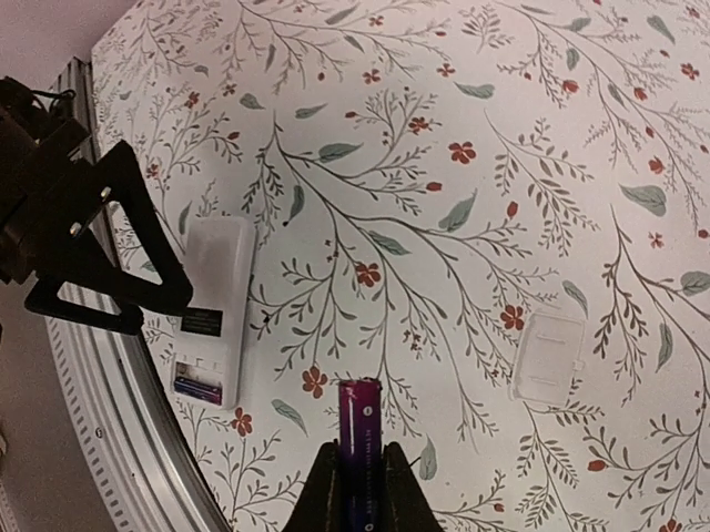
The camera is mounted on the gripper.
Does the spot at (527,87) or the spot at (318,39) sit farther from the camera? Answer in a sentence.
Seen from the camera, of the spot at (527,87) and the spot at (318,39) the further one is the spot at (318,39).
Which of the spot at (391,83) and the spot at (571,511) is at the front, depth-wise? Answer in a sentence.
Of the spot at (391,83) and the spot at (571,511), the camera is closer to the spot at (571,511).
camera to the spot at (237,428) distance pls
Use mm. Answer in a sentence.
From where the picture was taken, the spot at (237,428) is about 232 millimeters away.
Is the spot at (348,237) less than 100 millimeters away from where the picture was taken? Write 1 for yes and 0 for no.
0
